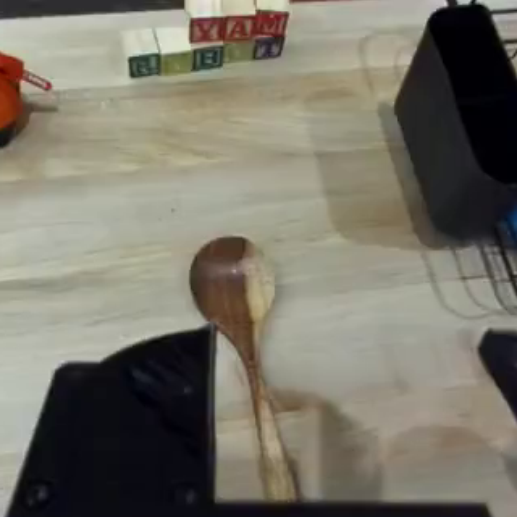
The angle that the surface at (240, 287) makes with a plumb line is 76°.
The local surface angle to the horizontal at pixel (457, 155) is 83°.
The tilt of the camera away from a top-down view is 24°.
